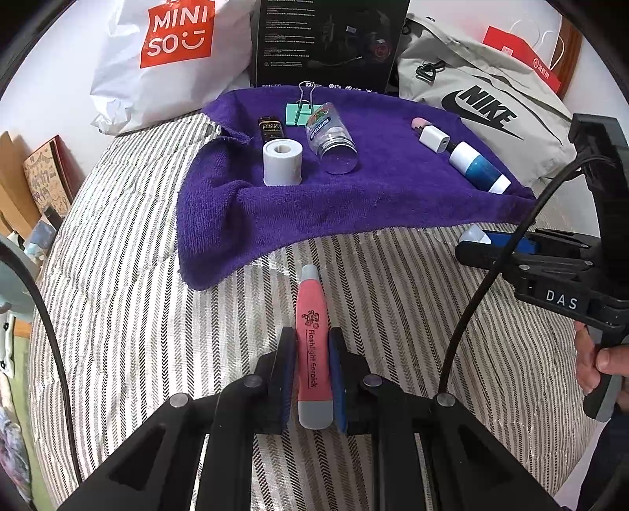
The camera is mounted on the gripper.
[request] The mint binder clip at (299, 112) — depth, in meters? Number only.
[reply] 0.222
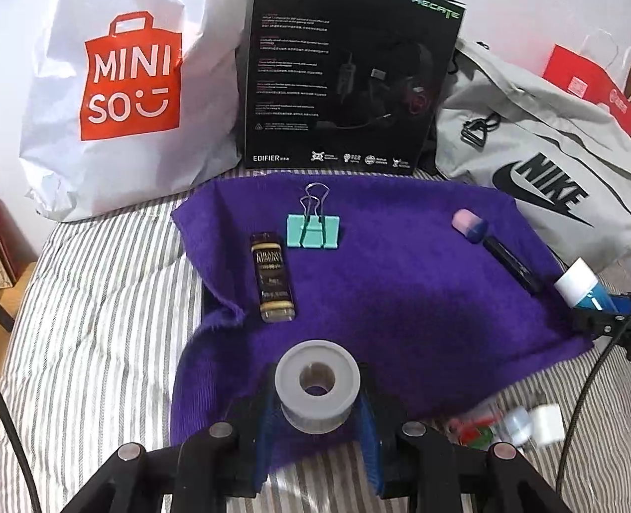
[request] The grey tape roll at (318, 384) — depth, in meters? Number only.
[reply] 0.103
